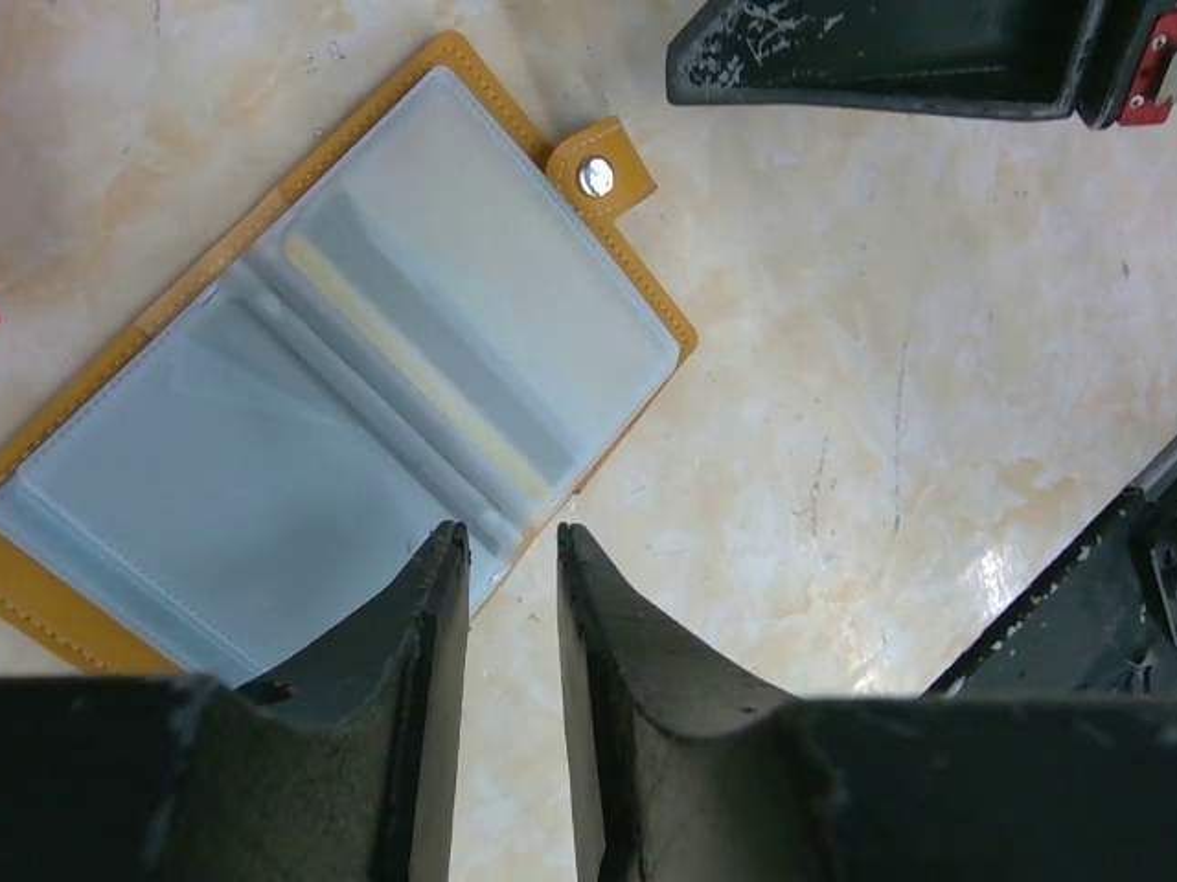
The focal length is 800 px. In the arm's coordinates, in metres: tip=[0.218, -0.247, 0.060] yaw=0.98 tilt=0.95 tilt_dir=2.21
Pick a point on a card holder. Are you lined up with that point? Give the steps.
Card holder: pixel (398, 362)
Spot straight below the gripper: (424, 519)
Error right in the picture ≈ -0.011 m
Error up in the picture ≈ 0.037 m
Picture right, in the arm's axes = (cos(yaw), sin(yaw)) = (cos(0.98), sin(0.98)) = (0.557, 0.830)
Picture up, in the arm's axes = (-sin(yaw), cos(yaw)) = (-0.830, 0.557)
Move = error right * picture right + error up * picture up = -0.011 * (0.557, 0.830) + 0.037 * (-0.830, 0.557) = (-0.037, 0.011) m
New position = tip + move = (0.218, -0.247) + (-0.037, 0.011) = (0.181, -0.236) m
Length of the move = sqrt((-0.037)^2 + 0.011^2) = 0.039 m
Lined up (within 0.02 m)? 0.039 >= 0.02, so no
